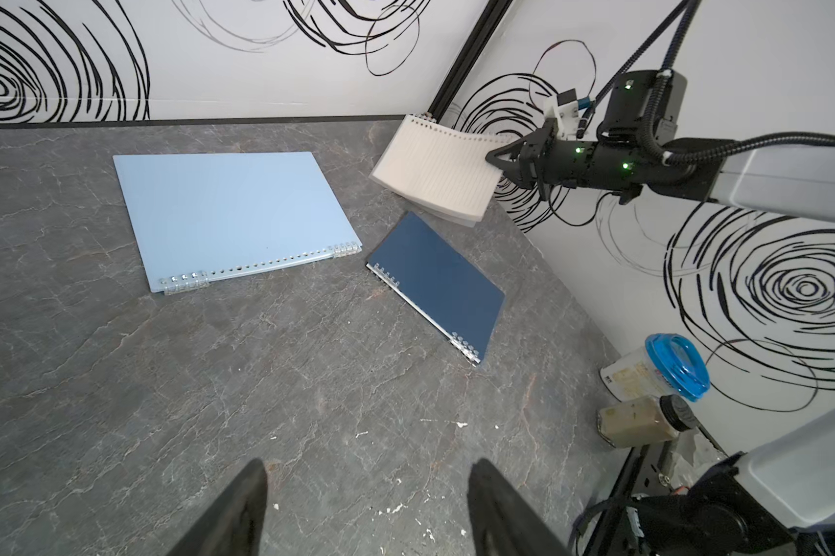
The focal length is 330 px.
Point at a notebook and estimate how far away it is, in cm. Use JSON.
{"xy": [228, 215], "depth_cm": 41.4}
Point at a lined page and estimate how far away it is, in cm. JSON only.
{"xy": [434, 166], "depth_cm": 59.0}
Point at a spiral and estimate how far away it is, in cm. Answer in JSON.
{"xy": [3, 61], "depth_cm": 34.9}
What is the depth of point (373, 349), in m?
0.408
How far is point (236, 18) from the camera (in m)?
0.440
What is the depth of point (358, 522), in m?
0.309
